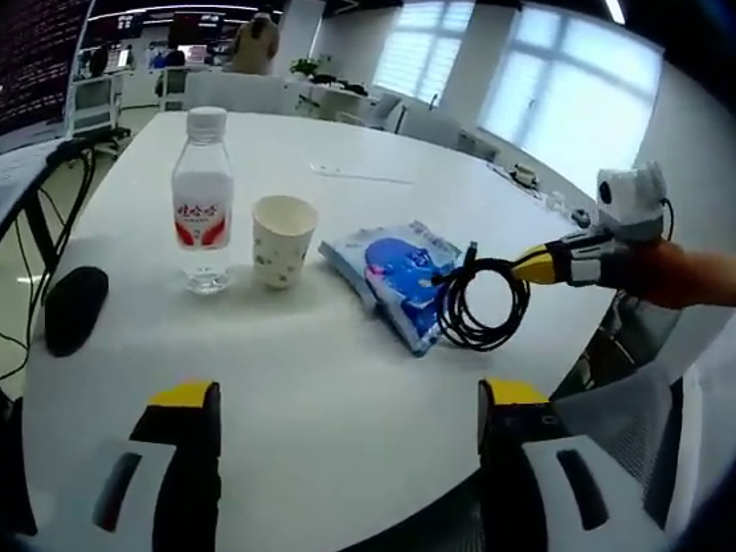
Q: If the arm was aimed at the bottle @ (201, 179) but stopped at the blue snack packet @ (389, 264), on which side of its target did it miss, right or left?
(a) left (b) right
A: b
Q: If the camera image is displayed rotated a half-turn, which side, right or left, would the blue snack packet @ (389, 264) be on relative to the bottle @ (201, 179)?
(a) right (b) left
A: b
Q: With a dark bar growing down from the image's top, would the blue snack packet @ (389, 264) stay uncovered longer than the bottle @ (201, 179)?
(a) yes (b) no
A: a
